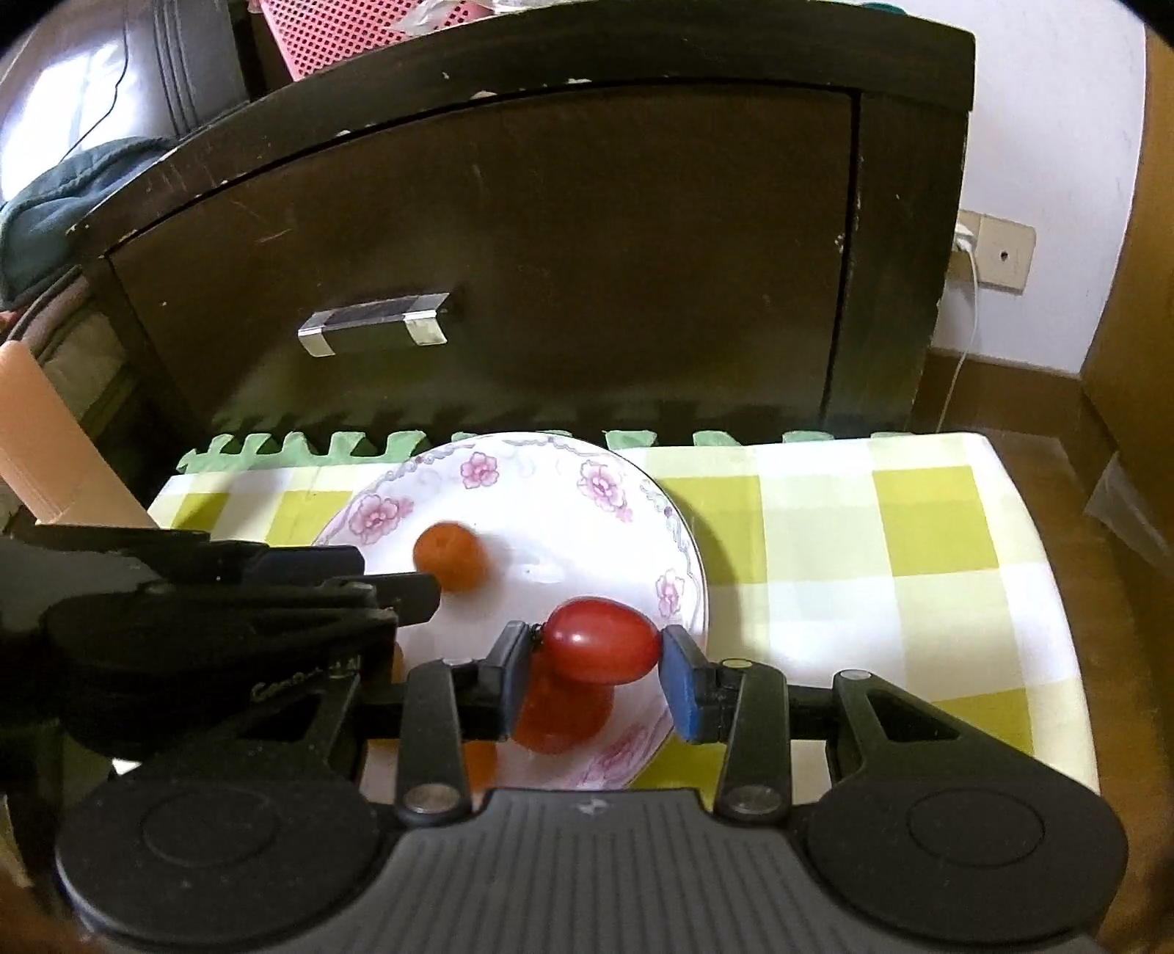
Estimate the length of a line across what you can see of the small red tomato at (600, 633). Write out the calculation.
True size ≈ 2.2 cm
Opposite edges: (600, 598), (600, 684)
Size in pixels = 684 − 598 = 86 px
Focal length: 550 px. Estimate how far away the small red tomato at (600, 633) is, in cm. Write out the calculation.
Distance from the camera = focal length × true size / size in pixels = 550 × 2.2 / 86 = 14.1 cm
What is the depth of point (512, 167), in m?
0.192
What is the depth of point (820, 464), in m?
0.247
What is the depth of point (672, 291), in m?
0.225
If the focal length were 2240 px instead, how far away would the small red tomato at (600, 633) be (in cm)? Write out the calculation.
Distance from the camera = focal length × true size / size in pixels = 2240 × 2.2 / 86 = 57.3 cm
